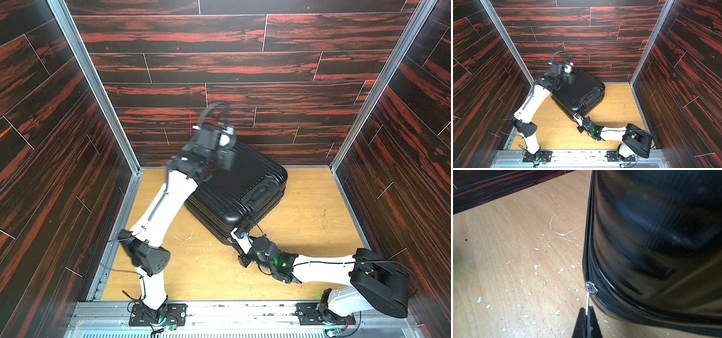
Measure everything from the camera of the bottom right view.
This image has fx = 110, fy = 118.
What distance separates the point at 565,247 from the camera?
About 25.9 cm from the camera.
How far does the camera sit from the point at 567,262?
The depth is 23.5 cm.
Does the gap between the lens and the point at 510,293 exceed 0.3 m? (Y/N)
N
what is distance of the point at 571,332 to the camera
The point at 571,332 sits about 16.7 cm away.
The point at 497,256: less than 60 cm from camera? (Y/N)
Y
